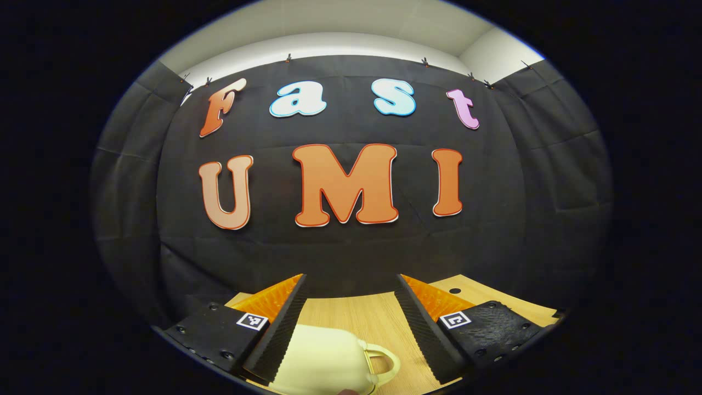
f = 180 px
- Which is further off, point (280, 99) or point (461, 252)?
A) point (461, 252)
B) point (280, 99)
- A
- Depth of point (271, 273) from the viewer?
A) 113.9 centimetres
B) 33.8 centimetres
C) 62.0 centimetres
D) 18.4 centimetres
- C
- How far is point (236, 153) from me, looking through this camera?
A) 41.8 centimetres
B) 29.8 centimetres
C) 58.8 centimetres
D) 21.2 centimetres
- C
